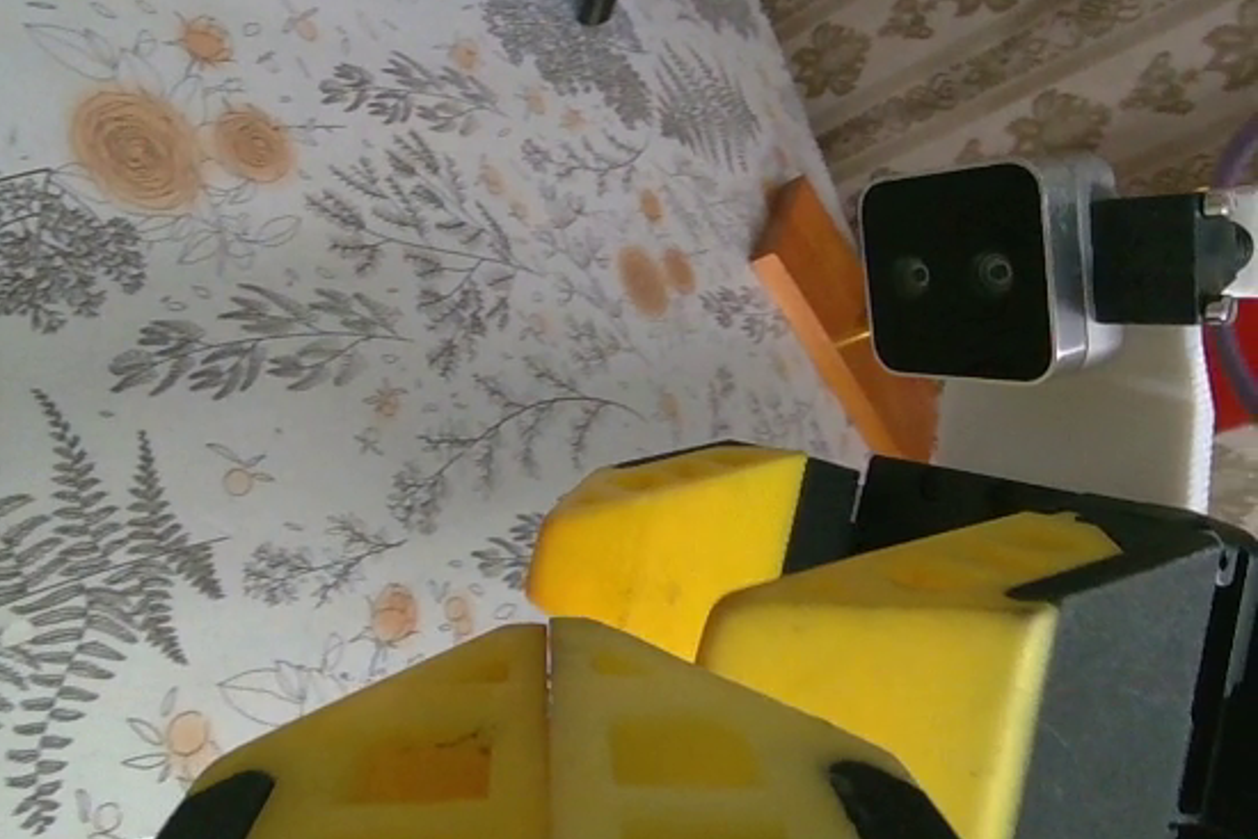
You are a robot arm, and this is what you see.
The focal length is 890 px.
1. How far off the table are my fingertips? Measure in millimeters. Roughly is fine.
162 millimeters
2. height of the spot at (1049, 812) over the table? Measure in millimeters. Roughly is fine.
193 millimeters
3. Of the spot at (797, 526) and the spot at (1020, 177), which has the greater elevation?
the spot at (1020, 177)
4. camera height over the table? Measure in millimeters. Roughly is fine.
230 millimeters
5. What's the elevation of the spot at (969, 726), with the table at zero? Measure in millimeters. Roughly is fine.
191 millimeters
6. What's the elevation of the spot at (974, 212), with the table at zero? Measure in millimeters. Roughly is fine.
195 millimeters
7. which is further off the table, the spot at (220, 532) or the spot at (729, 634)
the spot at (729, 634)
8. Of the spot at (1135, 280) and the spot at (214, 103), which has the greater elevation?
the spot at (1135, 280)
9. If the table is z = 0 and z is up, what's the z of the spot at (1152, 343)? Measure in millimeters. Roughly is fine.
212 millimeters
